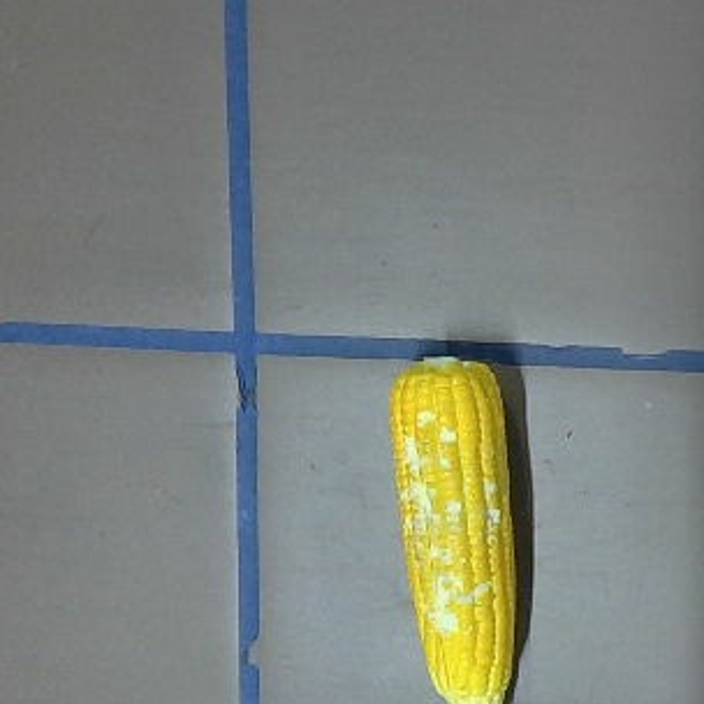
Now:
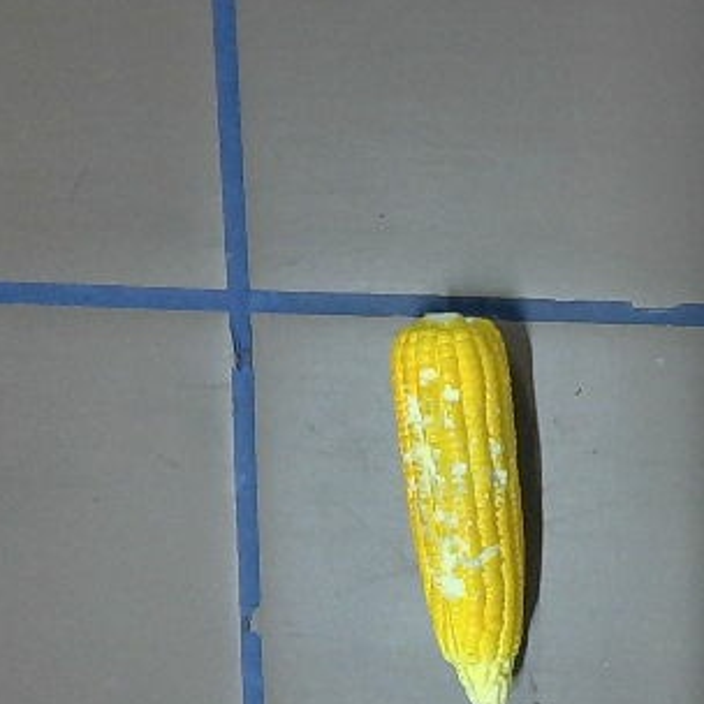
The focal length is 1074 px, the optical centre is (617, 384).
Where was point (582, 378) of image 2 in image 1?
[573, 420]
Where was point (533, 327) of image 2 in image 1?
[527, 371]
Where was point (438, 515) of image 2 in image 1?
[433, 552]
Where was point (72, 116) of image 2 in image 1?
[89, 165]
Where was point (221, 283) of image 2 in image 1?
[227, 326]
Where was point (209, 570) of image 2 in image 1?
[210, 603]
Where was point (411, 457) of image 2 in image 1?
[407, 496]
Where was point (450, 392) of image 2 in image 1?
[446, 434]
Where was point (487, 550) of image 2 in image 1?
[479, 586]
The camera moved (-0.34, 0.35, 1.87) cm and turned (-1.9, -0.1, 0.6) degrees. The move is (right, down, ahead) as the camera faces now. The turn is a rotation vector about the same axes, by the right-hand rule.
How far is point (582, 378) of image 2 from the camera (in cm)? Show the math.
Match in image 1: (573, 420)
Lens distortion: small
With the camera's turn undone = (573, 420) rotated by (1.9, 0.1, -0.6) degrees = (575, 385)
Parallax in x = 575 − 582 = -7 px, too small to triangulate
Depth ≈ 48.0 cm
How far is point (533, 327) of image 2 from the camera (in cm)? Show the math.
Match in image 1: (527, 371)
Lens distortion: small
With the camera's turn undone = (527, 371) rotated by (1.9, 0.1, -0.6) degrees = (528, 336)
Parallax in y = 336 − 327 = 9 px, too small to triangulate
Depth ≈ 47.7 cm
